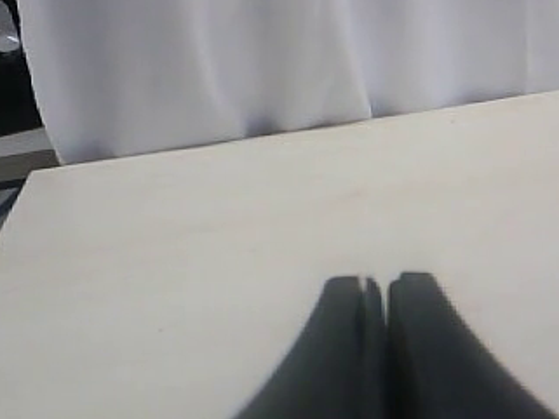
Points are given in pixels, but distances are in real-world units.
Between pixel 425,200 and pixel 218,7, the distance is 0.216 meters.
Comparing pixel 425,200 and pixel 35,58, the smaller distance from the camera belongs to pixel 425,200.
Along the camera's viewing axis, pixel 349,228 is 0.554 meters out.
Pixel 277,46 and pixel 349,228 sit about 0.179 meters from each other.
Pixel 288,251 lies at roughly 0.544 meters from the camera.
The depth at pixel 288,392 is 0.086 meters.
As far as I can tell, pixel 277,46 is 0.657 meters from the camera.
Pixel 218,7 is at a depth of 0.639 meters.
